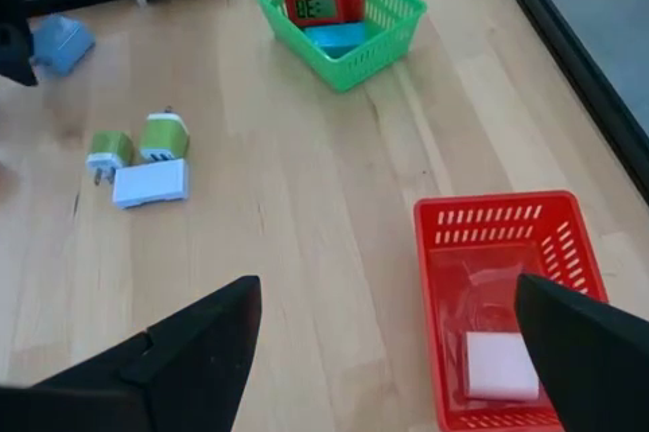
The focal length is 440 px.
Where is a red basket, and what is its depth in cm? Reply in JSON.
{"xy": [493, 237], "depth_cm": 34.3}
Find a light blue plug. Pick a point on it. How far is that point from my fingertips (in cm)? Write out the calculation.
Where the fingertips would meet: at (395, 295), depth ≈ 10.9 cm
Light blue plug: at (62, 34), depth ≈ 46.6 cm
Ahead = object depth - fingertip depth = 46.6 - 10.9 = 35.7 cm
Right of the fingertips ≈ -32.3 cm
Down from the fingertips ≈ -21.9 cm
Straight-line distance = sqrt(ahead^2 + right^2 + down^2) = sqrt(35.7^2 + (-32.3)^2 + (-21.9)^2) = 52.9 cm
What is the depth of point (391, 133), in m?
0.41
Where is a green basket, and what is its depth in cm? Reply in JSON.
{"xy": [395, 6], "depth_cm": 43.5}
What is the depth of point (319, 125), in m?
0.42
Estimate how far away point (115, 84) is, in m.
0.46
